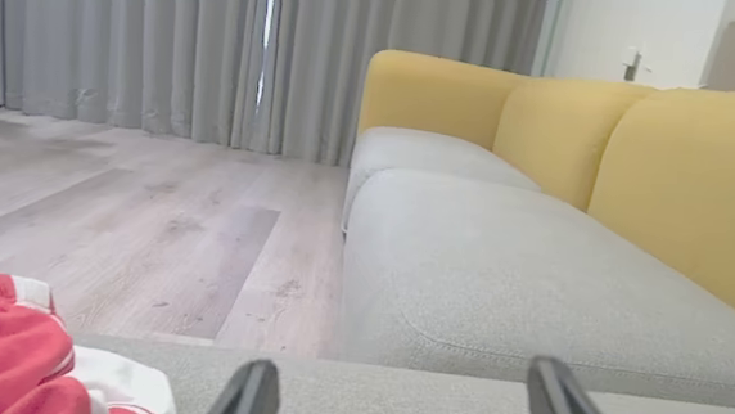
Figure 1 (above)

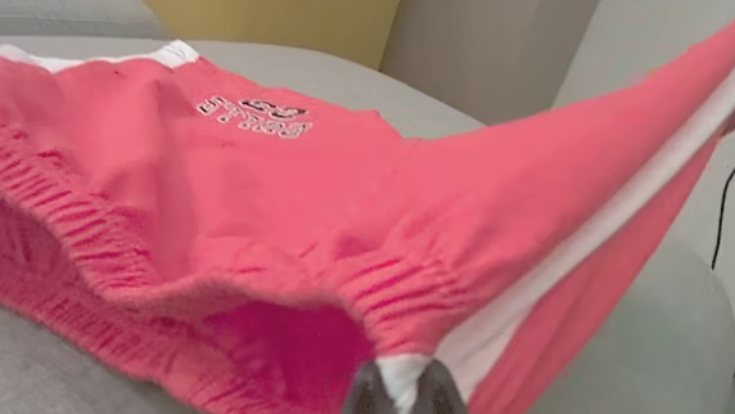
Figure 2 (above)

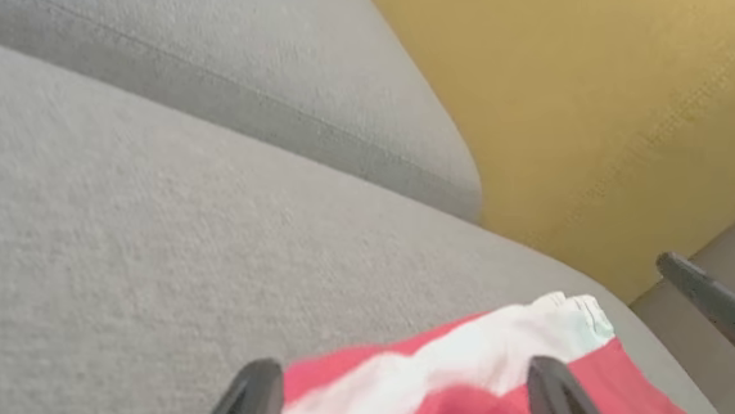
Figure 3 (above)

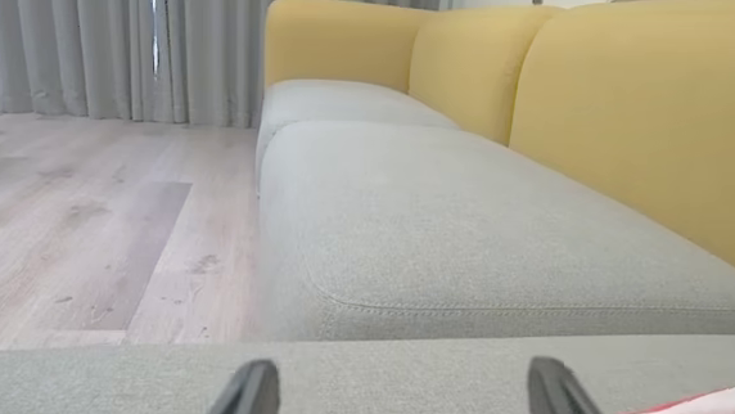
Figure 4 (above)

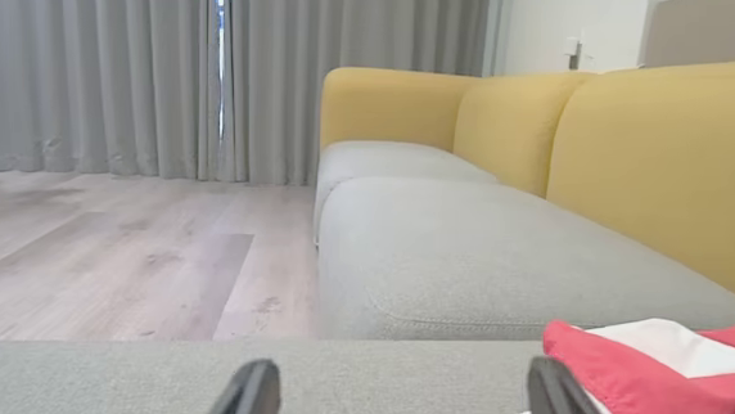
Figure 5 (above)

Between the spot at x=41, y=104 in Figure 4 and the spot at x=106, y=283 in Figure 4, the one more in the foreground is the spot at x=106, y=283 in Figure 4.
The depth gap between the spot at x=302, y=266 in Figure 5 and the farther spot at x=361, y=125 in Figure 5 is 0.86 meters.
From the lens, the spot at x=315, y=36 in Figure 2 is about 0.83 meters away.
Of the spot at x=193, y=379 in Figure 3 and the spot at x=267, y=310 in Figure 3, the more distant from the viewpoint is the spot at x=267, y=310 in Figure 3.
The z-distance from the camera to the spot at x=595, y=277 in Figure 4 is 0.64 meters.
